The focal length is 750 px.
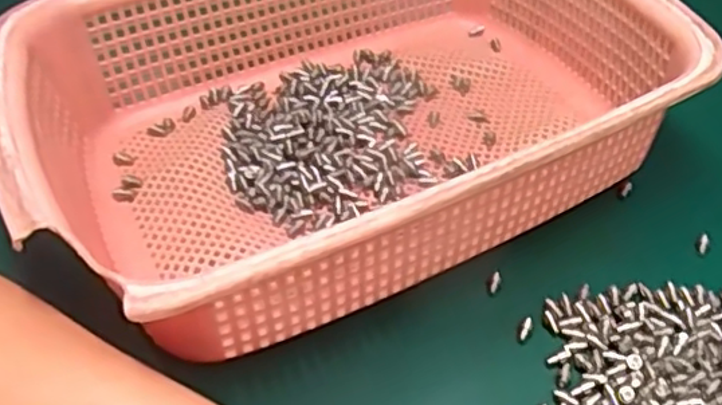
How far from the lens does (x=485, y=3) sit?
17.90 inches

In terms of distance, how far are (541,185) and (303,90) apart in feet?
0.561

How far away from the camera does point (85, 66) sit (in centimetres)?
39.4

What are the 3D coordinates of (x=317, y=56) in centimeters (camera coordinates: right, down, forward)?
(-2.5, -8.6, 44.4)

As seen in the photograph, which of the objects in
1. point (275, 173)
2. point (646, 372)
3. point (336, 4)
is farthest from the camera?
point (336, 4)

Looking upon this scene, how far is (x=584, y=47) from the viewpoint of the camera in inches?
15.77

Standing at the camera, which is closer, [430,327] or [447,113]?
[430,327]

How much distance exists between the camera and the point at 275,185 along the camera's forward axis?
1.219ft

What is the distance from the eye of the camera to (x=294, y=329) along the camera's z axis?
297 mm

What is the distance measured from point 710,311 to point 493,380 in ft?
0.320

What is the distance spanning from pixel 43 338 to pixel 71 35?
17.6cm

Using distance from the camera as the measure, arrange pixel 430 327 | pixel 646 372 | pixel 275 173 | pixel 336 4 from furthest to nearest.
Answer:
1. pixel 336 4
2. pixel 275 173
3. pixel 430 327
4. pixel 646 372

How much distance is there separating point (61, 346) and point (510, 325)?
0.541 ft

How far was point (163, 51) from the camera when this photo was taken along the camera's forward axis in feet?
1.351

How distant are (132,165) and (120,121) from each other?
0.039 m

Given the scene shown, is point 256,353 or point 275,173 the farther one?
point 275,173

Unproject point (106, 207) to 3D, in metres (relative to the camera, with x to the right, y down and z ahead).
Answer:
(-0.116, 0.001, 0.369)

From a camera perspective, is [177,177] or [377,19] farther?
[377,19]

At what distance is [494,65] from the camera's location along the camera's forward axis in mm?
436

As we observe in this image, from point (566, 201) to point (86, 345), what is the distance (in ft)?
0.648

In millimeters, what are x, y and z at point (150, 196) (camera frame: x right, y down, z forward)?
(-97, -4, 371)

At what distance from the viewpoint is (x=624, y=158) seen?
328 millimetres

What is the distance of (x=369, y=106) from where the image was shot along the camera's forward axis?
1.350ft
